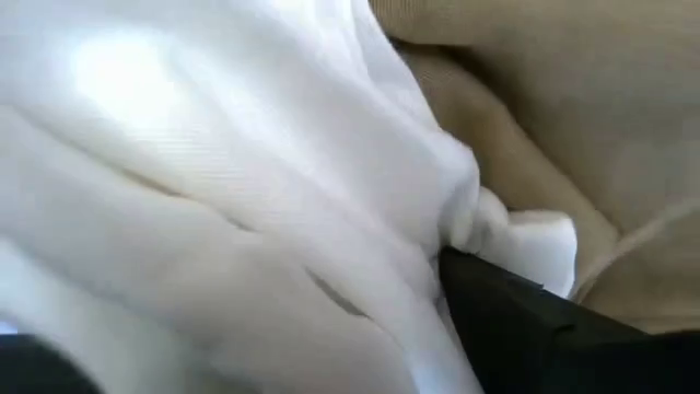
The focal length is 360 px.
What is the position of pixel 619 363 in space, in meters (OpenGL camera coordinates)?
(0.037, -0.023, -0.049)

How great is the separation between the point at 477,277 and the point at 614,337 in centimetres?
3.3

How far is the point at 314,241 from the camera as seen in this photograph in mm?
89

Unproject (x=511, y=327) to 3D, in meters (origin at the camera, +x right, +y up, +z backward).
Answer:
(0.033, -0.027, -0.075)

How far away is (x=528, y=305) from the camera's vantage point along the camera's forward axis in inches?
2.73

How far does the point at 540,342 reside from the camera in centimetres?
6.5

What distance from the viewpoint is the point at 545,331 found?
0.210 feet

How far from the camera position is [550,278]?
0.105m

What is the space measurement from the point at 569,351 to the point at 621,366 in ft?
0.033

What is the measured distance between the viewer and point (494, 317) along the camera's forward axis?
0.264ft

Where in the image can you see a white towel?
[219,198]

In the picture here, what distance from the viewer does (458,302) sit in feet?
0.322

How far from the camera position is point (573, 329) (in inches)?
2.34
